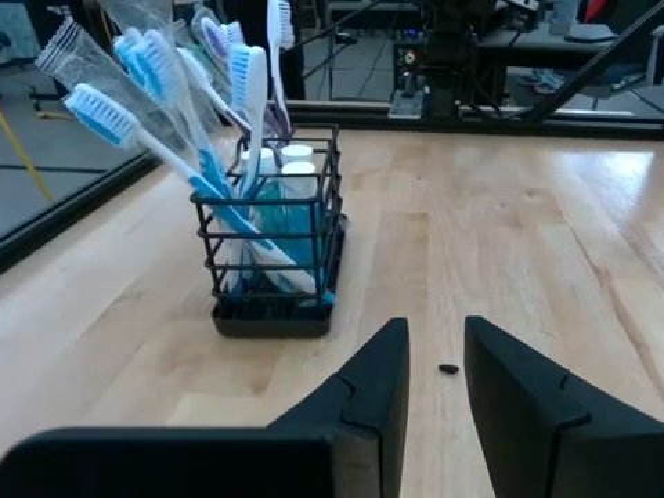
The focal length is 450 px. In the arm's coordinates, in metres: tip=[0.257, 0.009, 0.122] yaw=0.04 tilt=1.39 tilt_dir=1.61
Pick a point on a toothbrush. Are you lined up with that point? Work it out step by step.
Toothbrush: pixel (100, 112)
Where the gripper would land, going straight down: below the image
Gap right in the image ≈ -0.156 m
Gap up in the image ≈ 0.139 m
Image right, in the arm's axes = (cos(yaw), sin(yaw)) = (cos(0.04), sin(0.04)) = (0.999, 0.040)
Image up, in the arm's axes = (-sin(yaw), cos(yaw)) = (-0.040, 0.999)
Move = gap right × image right + gap up × image up = -0.156 × (0.999, 0.040) + 0.139 × (-0.040, 0.999) = (-0.161, 0.133) m
Goal = tip + move = (0.257, 0.009) + (-0.161, 0.133) = (0.096, 0.142) m
Length of the move = √((-0.161)² + 0.133²) = 0.209 m
Lined up (within 0.02 m)? 0.209 ≥ 0.02, so no
